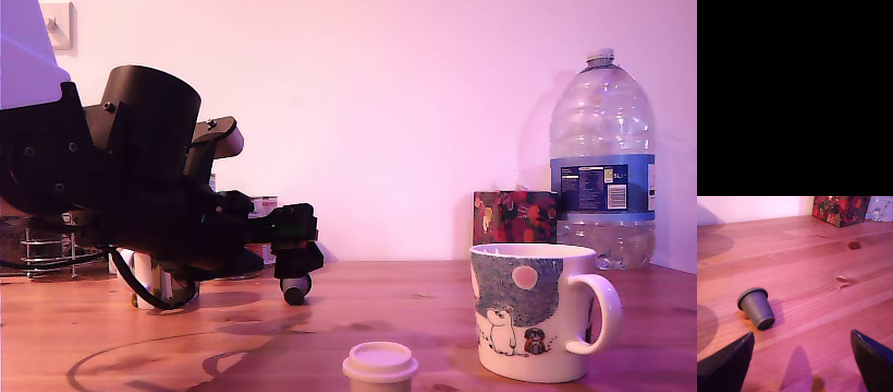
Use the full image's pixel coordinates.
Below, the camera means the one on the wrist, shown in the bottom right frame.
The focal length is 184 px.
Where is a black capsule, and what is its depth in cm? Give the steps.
Position in the image: (756, 307)
Edges: (745, 291), (774, 323)
Apparent size = √((774 - 745)² + (323 - 291)²) = 43 px
True size ≈ 4.7 cm
Distance = focal length · true size / apparent size = 184 · 4.7 / 43 = 20.1 cm
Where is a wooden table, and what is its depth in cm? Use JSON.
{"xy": [825, 257], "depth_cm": 35.1}
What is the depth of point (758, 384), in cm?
15.8
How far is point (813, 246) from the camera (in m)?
0.382
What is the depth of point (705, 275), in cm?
28.1
